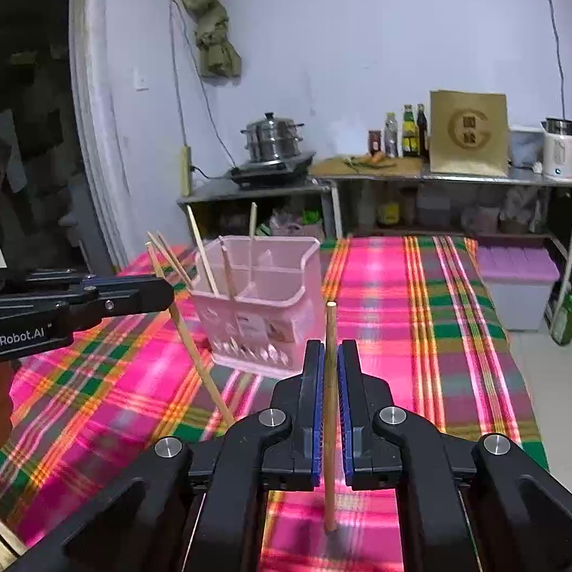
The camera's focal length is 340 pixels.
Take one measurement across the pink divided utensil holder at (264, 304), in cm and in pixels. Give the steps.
Physical span ≈ 17.5 cm
Edge pixels: (257, 235), (257, 375)
Span in pixels = 375 − 235 = 140 px
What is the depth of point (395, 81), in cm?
139.5
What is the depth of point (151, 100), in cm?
117.6
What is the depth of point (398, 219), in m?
1.58
